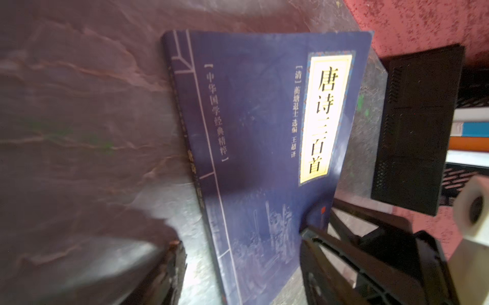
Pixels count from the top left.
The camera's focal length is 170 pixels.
Operator: The book at [265, 91] — left of the gripper or not?
Robot: No.
Operator: you need to point at the book at [265, 91] - up or down in your camera picture?
Robot: Up.
Operator: Could you estimate how far the book at [265, 91] is from the camera?
Robot: Approximately 108mm.
